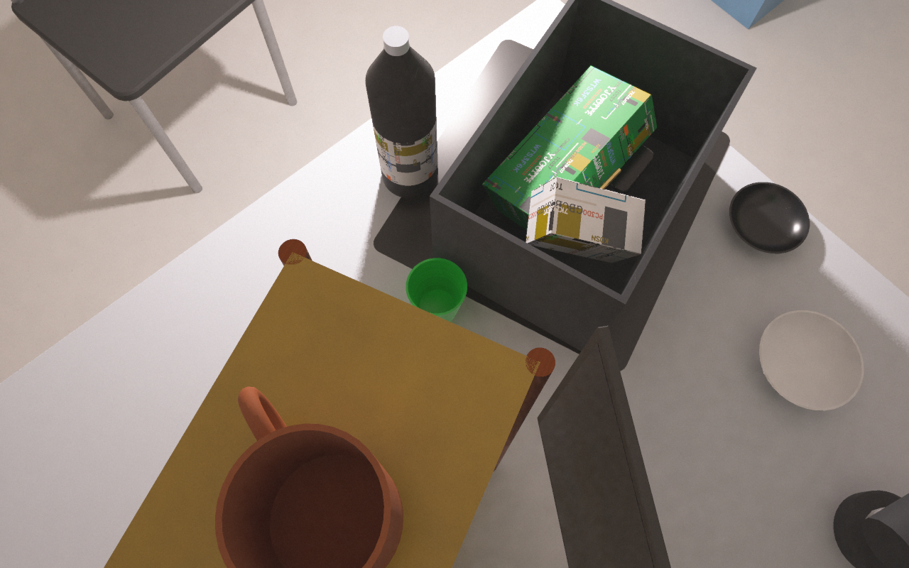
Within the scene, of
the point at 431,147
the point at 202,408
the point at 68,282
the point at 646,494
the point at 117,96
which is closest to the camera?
the point at 202,408

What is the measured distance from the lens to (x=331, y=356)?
42.1cm

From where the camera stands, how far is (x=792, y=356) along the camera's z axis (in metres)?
0.986

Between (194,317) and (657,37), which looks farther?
(194,317)

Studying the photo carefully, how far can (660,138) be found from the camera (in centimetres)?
110.5

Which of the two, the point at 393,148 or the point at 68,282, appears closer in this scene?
the point at 393,148

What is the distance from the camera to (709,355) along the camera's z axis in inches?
38.96

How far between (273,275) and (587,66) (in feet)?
1.868

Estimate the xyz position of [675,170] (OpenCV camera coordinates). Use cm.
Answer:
(34.6, -17.8, 109.2)

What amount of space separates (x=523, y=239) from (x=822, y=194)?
4.354 ft

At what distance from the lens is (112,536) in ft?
2.945

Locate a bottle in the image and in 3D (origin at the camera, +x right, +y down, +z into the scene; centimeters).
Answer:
(403, 116), at (-6.4, -21.0, 87.2)

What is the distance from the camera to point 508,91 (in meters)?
0.883

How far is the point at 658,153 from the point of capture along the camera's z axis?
1103 mm

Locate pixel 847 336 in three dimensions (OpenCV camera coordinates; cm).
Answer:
(54.6, 7.3, 96.7)

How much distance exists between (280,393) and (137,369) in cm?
66.1

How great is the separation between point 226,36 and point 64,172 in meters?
0.628

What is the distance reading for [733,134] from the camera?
203.8 centimetres
